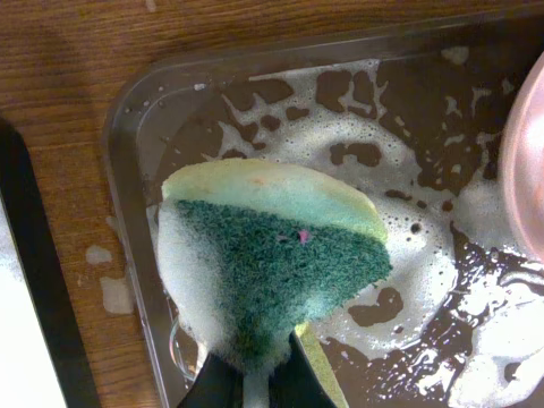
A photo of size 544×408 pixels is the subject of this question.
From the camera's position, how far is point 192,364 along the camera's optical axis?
241 mm

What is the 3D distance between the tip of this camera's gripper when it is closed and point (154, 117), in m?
0.150

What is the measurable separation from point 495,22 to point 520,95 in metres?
0.042

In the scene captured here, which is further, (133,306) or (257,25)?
(133,306)

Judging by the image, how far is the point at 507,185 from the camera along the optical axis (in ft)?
0.673

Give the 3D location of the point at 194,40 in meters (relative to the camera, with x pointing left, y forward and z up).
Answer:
(0.043, 0.199, 0.089)

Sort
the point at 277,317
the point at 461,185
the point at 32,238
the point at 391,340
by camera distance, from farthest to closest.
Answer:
1. the point at 391,340
2. the point at 461,185
3. the point at 32,238
4. the point at 277,317

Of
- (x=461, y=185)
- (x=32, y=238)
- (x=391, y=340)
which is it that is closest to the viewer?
(x=32, y=238)

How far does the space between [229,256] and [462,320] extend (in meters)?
0.228

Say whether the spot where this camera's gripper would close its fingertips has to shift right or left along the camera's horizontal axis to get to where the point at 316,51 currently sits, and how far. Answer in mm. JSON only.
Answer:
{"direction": "right", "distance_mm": 28}

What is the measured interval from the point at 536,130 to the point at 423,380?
0.172m

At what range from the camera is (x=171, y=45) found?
199mm

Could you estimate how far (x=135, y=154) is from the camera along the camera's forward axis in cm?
20.8

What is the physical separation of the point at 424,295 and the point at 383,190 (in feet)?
0.247

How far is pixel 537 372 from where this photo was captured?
0.834 ft

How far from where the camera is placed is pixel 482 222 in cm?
22.7

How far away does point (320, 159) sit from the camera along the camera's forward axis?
0.213 m

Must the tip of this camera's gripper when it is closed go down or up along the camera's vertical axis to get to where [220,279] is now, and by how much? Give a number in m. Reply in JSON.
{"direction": "up", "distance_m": 0.020}

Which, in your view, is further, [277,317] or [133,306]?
[133,306]

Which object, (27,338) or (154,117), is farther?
(27,338)

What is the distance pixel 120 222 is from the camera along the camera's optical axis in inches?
8.02

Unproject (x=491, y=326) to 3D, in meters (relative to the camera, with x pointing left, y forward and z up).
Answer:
(-0.144, 0.245, -0.081)

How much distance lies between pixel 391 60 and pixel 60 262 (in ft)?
0.751

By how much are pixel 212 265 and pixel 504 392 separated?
28.1cm

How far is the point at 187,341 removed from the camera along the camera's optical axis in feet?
0.781

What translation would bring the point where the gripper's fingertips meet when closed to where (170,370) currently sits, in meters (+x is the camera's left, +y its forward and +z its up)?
(0.062, 0.139, -0.073)

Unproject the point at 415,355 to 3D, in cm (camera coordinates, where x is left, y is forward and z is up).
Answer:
(-9.5, 24.7, -10.1)
